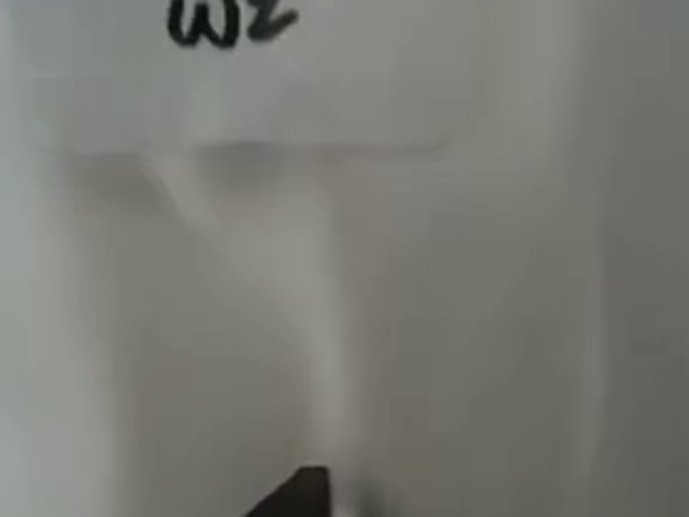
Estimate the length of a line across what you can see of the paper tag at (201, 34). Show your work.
True span ≈ 7.3 cm
Edge pixels: (18, 34), (471, 34)
Span in the image = 471 - 18 = 453 px
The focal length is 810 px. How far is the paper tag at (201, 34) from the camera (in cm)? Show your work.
Distance from the camera = focal length × true span / span in the image = 810 × 7.3 / 453 = 13.1 cm
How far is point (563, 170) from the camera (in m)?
0.13
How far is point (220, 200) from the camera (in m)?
0.13
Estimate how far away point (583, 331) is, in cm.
13.3
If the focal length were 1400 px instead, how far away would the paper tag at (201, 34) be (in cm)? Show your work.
Distance from the camera = focal length × true span / span in the image = 1400 × 7.3 / 453 = 22.6 cm
